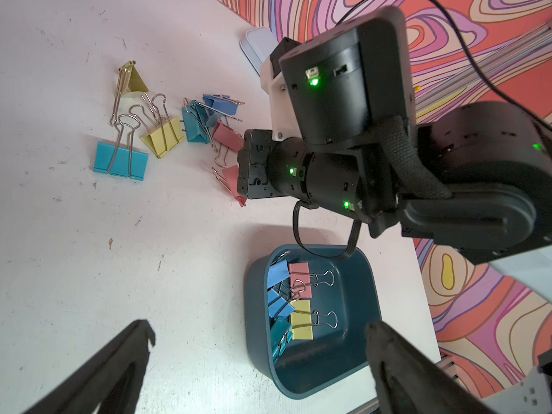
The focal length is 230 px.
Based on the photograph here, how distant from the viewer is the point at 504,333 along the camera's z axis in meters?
0.627

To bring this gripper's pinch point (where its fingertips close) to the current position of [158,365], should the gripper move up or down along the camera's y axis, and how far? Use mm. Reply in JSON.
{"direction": "down", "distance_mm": 109}

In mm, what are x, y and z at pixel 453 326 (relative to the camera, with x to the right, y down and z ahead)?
(493, 313, 699)

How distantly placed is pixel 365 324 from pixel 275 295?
19.2 cm

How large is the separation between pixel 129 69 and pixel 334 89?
252mm

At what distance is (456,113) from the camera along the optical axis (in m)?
0.174

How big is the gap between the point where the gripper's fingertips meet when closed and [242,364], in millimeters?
247

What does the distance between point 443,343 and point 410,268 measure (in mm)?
237

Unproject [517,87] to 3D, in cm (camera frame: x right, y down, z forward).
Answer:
(63.6, -29.9, 66.9)

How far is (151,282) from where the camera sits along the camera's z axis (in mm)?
251

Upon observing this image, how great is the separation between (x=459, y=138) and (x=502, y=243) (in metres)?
0.063

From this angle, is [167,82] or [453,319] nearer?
[167,82]

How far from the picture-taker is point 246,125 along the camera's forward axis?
0.414 meters

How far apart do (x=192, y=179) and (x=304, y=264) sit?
22.0 centimetres

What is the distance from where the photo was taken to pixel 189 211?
30.2cm

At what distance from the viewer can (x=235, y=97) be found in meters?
0.413

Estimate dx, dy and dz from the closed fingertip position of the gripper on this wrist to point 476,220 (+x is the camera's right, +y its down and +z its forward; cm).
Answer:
(12.1, -4.2, 4.6)

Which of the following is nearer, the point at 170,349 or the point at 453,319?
the point at 170,349

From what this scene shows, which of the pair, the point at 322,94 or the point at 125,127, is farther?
the point at 125,127

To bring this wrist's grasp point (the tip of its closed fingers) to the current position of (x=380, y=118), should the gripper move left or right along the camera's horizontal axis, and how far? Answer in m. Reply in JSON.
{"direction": "right", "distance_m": 0.072}

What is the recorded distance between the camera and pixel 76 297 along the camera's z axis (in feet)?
0.676

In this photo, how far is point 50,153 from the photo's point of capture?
0.720ft

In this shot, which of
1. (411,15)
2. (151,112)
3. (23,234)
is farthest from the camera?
(411,15)

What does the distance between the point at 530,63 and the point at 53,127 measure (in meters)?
1.033

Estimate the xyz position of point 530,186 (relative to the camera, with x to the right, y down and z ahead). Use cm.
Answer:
(13.3, -1.0, 13.4)

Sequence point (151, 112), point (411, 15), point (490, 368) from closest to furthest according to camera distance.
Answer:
point (151, 112)
point (411, 15)
point (490, 368)

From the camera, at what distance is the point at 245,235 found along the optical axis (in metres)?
0.350
